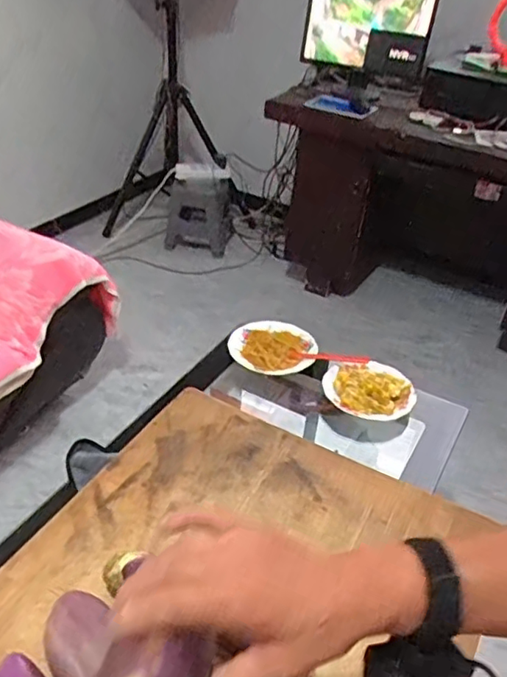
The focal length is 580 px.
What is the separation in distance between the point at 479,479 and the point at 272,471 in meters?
1.339

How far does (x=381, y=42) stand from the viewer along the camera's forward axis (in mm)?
2078

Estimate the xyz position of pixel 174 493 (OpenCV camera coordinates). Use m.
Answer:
(-0.087, 0.170, 0.624)

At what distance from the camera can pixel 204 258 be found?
267.2 cm

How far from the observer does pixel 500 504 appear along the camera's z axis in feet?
5.408

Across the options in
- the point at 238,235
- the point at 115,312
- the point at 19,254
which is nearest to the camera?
the point at 19,254

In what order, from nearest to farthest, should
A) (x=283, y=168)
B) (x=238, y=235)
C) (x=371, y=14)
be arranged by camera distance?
(x=371, y=14)
(x=283, y=168)
(x=238, y=235)

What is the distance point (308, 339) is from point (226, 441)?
720 millimetres

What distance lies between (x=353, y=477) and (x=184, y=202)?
2.176m

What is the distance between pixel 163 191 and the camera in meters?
2.740

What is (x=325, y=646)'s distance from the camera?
0.309 metres

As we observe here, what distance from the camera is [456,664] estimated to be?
34.5 centimetres

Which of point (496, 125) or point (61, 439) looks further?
point (496, 125)

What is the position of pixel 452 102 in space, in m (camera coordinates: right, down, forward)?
(0.680, -0.795, 2.100)

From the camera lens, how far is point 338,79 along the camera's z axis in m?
2.192

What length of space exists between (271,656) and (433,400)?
103.2 cm

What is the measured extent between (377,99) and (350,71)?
14.5cm

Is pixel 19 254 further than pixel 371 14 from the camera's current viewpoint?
No

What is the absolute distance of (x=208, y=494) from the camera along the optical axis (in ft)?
2.063

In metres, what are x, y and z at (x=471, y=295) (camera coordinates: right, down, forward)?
(0.938, -0.175, 2.545)

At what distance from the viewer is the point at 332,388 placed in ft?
4.077

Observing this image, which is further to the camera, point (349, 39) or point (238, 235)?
point (238, 235)

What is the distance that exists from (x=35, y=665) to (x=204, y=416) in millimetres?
339
